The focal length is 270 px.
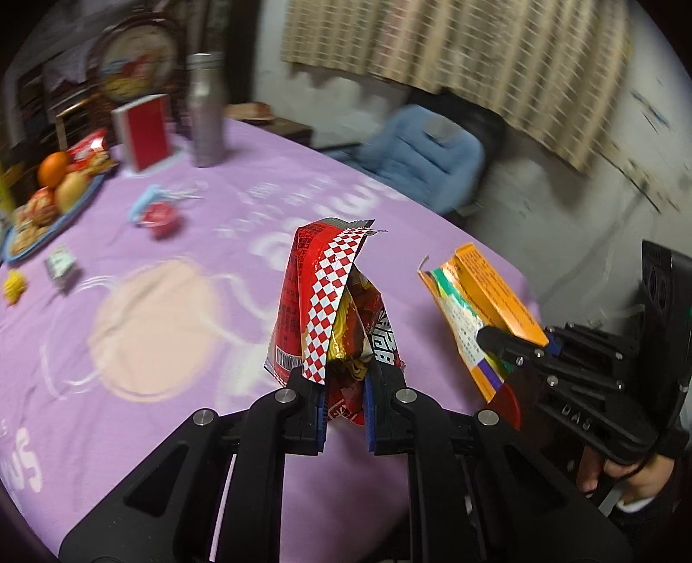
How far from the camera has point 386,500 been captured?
0.453 ft

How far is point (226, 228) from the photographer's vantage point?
0.974ft

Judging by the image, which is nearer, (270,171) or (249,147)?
(270,171)

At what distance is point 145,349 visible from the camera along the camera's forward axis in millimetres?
182

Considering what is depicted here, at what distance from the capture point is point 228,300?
232 millimetres

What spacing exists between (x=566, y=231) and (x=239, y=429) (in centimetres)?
112.8

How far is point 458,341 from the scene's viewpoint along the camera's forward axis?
0.574 ft

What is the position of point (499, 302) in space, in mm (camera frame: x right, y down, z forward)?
(107, 17, 164)

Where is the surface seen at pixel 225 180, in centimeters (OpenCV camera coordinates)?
(-18.9, -15.2, 36.9)

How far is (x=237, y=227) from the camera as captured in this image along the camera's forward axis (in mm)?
300

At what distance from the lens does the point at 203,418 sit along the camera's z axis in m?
0.063

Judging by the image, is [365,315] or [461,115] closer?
[365,315]

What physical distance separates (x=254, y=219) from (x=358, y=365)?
272 mm

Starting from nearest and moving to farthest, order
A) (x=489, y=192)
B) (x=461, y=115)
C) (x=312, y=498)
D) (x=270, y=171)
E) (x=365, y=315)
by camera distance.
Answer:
(x=365, y=315) → (x=312, y=498) → (x=270, y=171) → (x=461, y=115) → (x=489, y=192)

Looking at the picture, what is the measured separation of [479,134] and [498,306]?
719mm

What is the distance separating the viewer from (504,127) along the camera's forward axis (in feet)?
1.939

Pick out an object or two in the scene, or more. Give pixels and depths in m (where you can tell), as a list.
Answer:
- red box (145, 132): 0.343 m
- purple tablecloth (152, 303): 0.213 m
- blue fruit plate (76, 208)
- silver bottle (206, 111): 0.329 m
- small red cup (161, 215): 0.263 m
- red snack wrapper (333, 312): 0.087 m

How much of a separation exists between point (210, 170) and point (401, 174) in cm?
69.1
